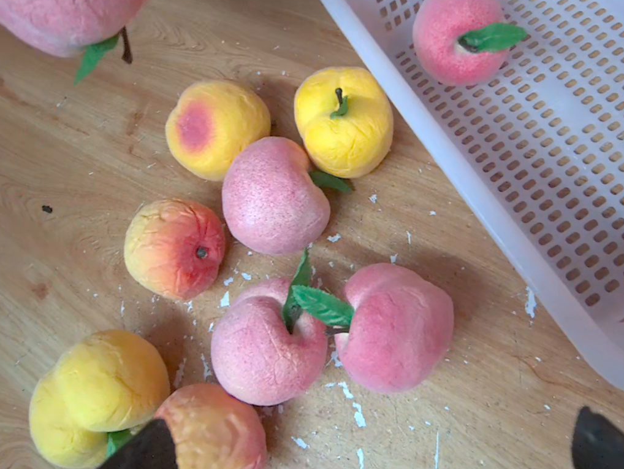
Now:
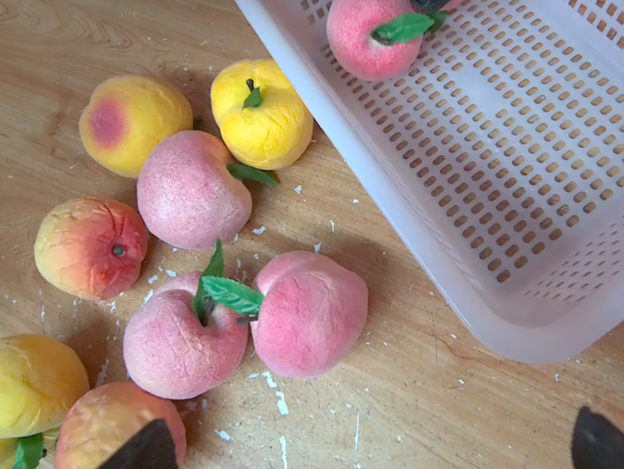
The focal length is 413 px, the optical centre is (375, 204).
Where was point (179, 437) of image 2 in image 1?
[259, 443]
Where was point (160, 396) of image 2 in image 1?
[246, 402]
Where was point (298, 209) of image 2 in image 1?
[374, 218]
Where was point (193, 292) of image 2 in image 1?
[281, 300]
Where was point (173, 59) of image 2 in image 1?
[246, 63]
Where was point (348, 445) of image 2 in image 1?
[428, 464]
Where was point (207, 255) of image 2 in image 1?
[283, 261]
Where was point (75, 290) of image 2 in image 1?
[161, 289]
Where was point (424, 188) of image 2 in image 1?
[506, 203]
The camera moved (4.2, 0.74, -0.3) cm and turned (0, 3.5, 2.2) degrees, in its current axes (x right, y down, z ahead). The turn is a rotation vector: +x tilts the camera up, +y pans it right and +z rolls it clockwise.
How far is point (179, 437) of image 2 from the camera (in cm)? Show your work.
Same point in image 1: (259, 443)
Lens distortion: small, but non-square pixels can throw off triangulation
Depth ~ 26.4 cm
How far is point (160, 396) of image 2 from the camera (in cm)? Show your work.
Same point in image 1: (246, 402)
Lens distortion: small, but non-square pixels can throw off triangulation
Depth ~ 26.5 cm
